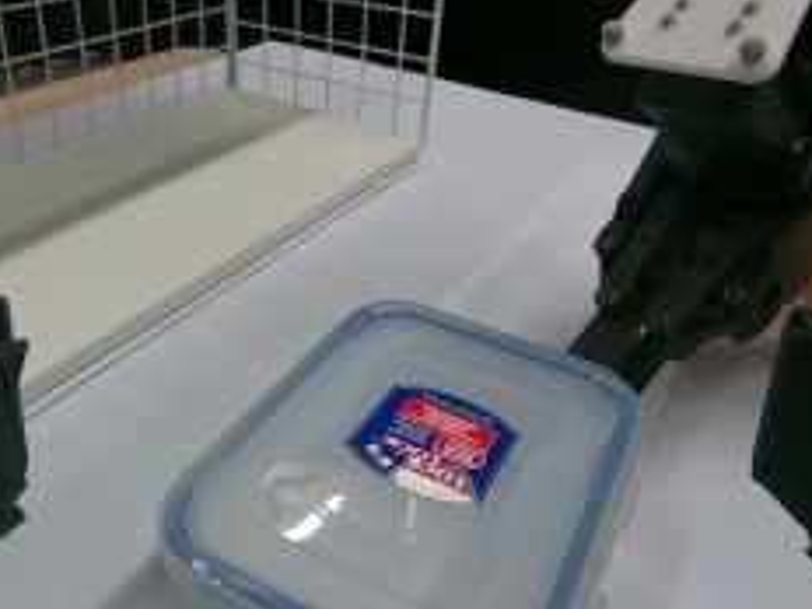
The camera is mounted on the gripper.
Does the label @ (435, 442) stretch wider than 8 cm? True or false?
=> false
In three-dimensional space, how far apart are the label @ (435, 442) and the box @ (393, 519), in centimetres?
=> 2.8
